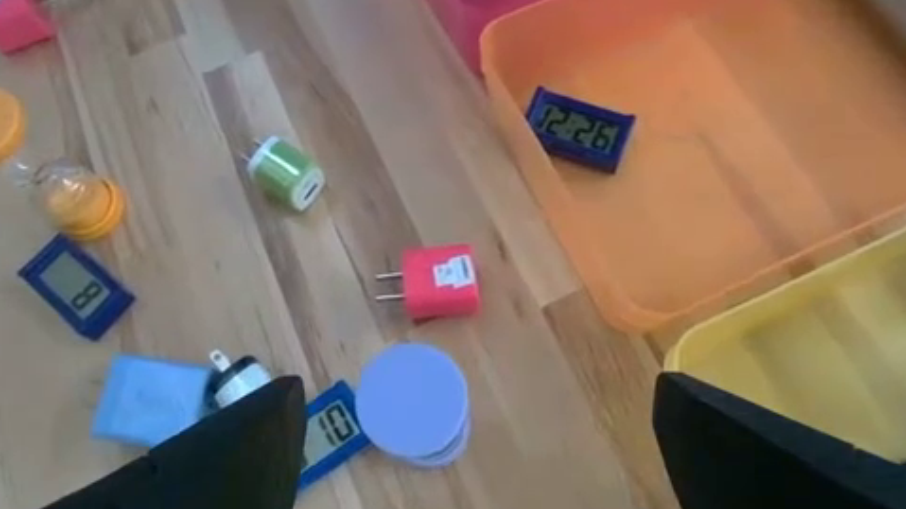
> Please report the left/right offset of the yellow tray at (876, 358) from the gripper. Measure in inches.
right 9 in
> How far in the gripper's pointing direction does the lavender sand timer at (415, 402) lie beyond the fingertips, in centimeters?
about 11 cm
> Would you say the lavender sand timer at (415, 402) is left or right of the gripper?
left
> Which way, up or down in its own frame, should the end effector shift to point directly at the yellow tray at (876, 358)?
down
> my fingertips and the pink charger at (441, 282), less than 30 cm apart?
yep
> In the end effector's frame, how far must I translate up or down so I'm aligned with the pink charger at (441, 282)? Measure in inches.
down 2 in
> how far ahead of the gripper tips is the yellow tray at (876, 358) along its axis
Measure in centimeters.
about 19 cm
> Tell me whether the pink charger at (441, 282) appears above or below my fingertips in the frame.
above
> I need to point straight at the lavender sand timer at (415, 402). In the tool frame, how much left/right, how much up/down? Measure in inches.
left 1 in, down 3 in
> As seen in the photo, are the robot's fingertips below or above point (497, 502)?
above
